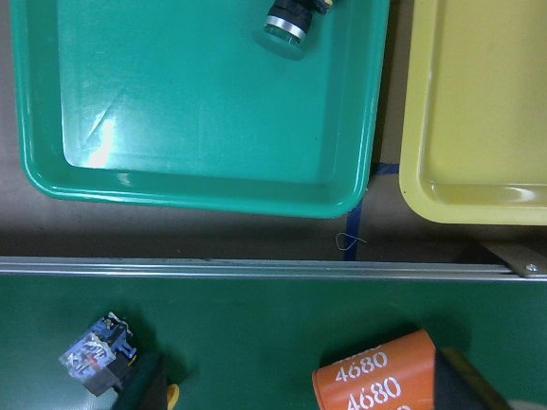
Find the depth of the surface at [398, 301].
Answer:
Roughly 29.1 cm.
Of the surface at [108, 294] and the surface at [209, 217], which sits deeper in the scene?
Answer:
My answer is the surface at [209, 217].
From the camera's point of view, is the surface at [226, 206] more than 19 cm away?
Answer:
yes
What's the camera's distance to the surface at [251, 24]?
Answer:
It's roughly 31.1 cm from the lens.
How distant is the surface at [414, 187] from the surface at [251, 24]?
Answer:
Roughly 16.3 cm.
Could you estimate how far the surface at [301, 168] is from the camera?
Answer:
Close to 33.7 cm.
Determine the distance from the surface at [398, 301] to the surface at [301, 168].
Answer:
Around 11.9 cm.
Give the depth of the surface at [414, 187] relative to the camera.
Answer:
Somewhere near 31.1 cm.
